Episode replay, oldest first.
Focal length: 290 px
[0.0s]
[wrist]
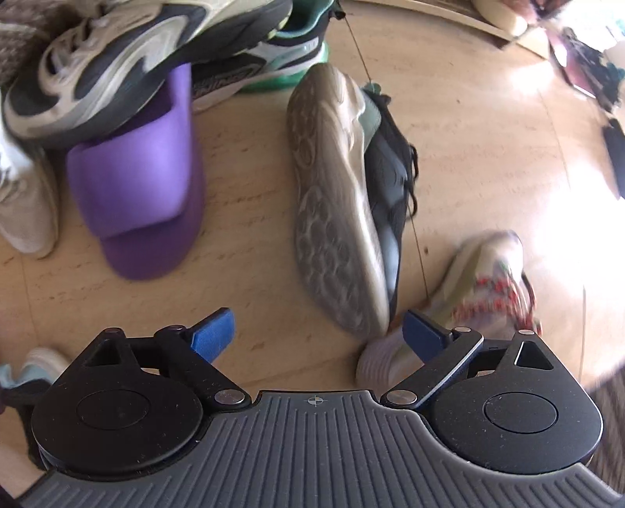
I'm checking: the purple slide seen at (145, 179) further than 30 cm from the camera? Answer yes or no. No
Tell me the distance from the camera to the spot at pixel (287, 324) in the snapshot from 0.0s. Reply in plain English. Maybe 24.8 cm.
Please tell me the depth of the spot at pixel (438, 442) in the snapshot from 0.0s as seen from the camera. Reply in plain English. Approximately 4.4 cm.
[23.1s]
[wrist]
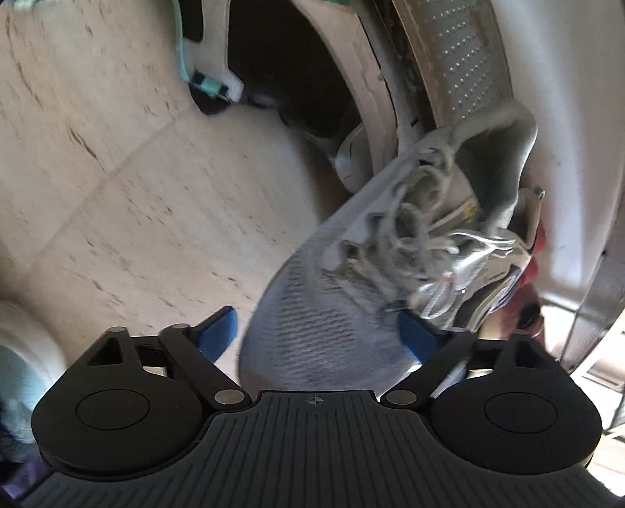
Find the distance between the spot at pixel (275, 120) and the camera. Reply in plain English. It's roughly 21.3 cm from the lens.
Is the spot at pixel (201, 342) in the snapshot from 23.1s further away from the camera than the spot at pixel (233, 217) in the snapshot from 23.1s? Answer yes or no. No
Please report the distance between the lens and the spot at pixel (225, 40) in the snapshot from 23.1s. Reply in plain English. That's 11.6 cm.
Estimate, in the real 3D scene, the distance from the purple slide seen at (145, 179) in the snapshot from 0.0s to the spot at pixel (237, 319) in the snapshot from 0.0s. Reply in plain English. Just about 13.8 cm.
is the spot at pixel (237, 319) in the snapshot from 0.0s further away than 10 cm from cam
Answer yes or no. Yes
